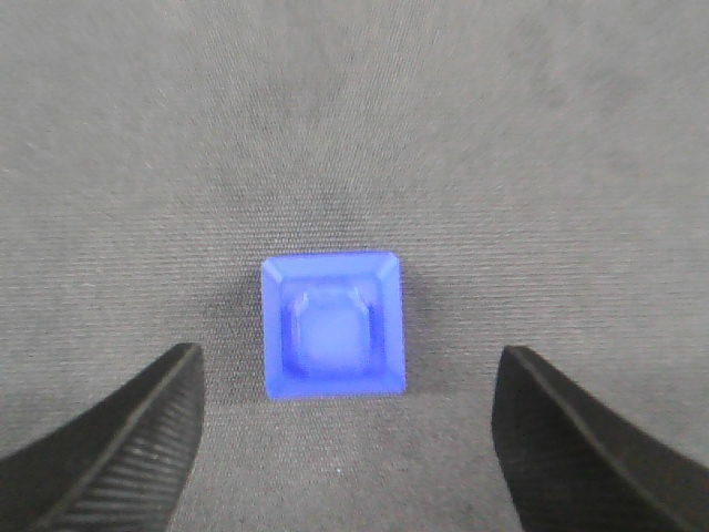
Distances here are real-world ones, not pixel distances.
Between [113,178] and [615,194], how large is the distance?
0.229m

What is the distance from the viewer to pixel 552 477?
9.0 cm

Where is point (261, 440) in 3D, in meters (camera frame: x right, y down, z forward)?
(-0.042, 0.086, 0.247)

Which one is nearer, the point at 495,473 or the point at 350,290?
the point at 350,290

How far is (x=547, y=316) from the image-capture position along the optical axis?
0.255m

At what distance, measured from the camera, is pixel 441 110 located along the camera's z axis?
0.254m

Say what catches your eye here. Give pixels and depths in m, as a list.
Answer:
- block (331,328): 0.169 m

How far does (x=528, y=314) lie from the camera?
0.254 meters

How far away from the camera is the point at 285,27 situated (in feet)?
0.823

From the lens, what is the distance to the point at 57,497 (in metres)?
0.064

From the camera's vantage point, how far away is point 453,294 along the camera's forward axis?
0.253 m

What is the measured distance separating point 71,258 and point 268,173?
9.5cm

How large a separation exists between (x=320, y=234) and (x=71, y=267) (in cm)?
11.1

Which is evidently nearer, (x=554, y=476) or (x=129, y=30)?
(x=554, y=476)

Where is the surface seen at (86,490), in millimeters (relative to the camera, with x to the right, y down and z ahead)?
(-32, 29, 66)

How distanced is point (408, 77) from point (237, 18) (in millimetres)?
82

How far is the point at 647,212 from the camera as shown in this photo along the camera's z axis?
0.258 metres

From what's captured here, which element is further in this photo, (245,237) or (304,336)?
(245,237)
